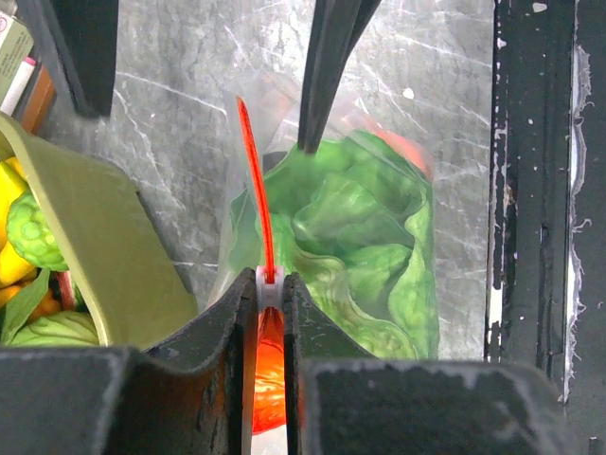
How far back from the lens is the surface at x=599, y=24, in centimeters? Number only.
35.1
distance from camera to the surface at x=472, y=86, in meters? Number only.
0.376
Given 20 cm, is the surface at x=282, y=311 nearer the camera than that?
Yep.
